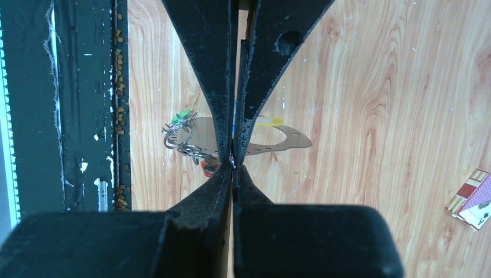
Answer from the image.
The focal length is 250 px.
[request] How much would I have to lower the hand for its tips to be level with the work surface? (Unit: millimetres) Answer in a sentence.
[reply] The drop is 204mm.
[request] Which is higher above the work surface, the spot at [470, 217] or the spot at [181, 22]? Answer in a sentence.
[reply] It's the spot at [181, 22].
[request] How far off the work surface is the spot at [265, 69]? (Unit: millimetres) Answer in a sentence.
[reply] It's 261mm up.
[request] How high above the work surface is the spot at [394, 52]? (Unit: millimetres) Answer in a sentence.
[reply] It's 0mm up.
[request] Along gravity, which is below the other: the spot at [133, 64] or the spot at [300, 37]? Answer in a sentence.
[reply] The spot at [133, 64] is lower.
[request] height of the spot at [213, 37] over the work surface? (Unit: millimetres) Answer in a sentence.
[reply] Its height is 268mm.
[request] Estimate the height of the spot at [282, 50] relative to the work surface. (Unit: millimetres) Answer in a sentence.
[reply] It's 267mm up.
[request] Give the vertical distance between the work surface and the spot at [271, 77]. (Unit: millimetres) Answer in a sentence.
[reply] Its height is 260mm.
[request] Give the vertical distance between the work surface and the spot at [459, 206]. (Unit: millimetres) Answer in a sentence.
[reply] Its height is 15mm.
